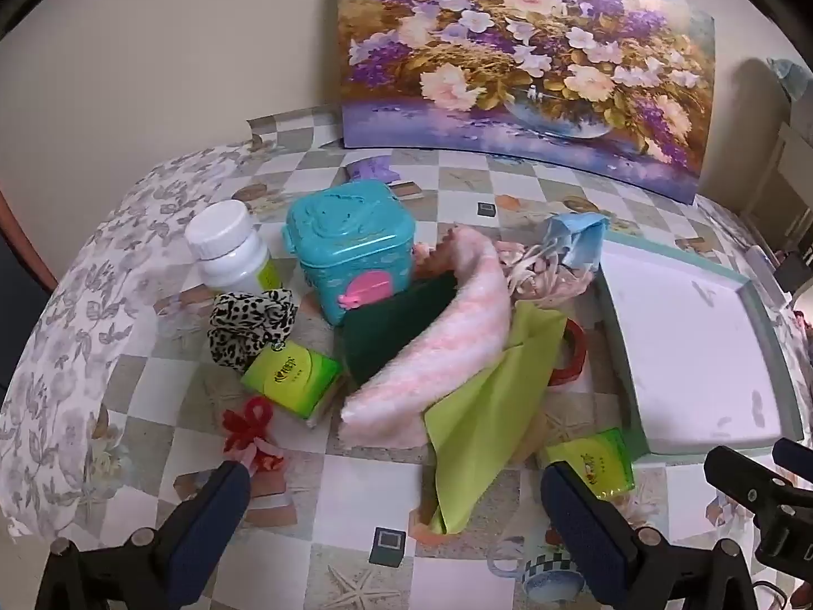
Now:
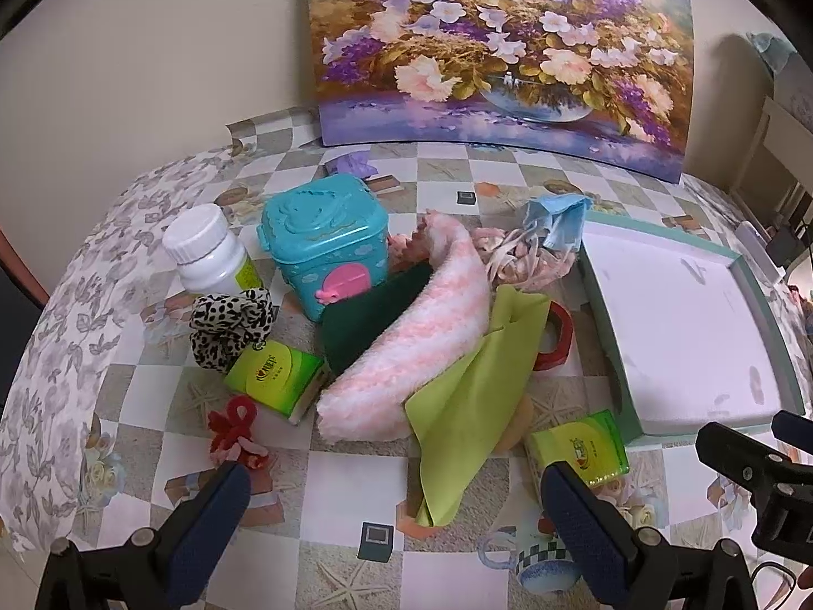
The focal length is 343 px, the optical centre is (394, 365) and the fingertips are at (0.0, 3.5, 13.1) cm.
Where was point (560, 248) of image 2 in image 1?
[579, 267]
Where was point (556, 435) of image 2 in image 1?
[567, 450]
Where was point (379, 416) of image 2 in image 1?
[400, 424]
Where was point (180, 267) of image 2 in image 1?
[201, 262]
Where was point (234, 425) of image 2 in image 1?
[251, 426]
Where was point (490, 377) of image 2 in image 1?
[507, 392]
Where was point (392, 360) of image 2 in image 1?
[417, 371]
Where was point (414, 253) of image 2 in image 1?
[436, 263]
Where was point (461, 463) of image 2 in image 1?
[476, 473]
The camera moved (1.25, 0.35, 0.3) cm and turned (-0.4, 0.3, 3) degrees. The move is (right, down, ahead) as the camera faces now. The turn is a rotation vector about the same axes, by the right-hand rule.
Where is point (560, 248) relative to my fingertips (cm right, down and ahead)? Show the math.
Same point in image 1: (579, 267)
Lens distortion: too large to triangulate
Estimated depth ~ 23.7 cm
Right of the camera ~ 13.2 cm
Down from the camera ~ -9.2 cm
From the fingertips = (right, down, depth) - fingertips = (13.2, -9.2, 23.7) - (0.0, 3.5, 13.1) = (13.2, -12.7, 10.6) cm
If I closed now, would that point be between the fingertips? no
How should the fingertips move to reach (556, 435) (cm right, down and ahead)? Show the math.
Same point in image 1: (567, 450)
Lens distortion: too large to triangulate
Estimated depth ~ 19.2 cm
Right of the camera ~ 10.0 cm
Down from the camera ~ 4.3 cm
From the fingertips = (right, down, depth) - fingertips = (10.0, 4.3, 19.2) - (0.0, 3.5, 13.1) = (10.0, 0.8, 6.1) cm
If I closed now, would that point be between the fingertips? no
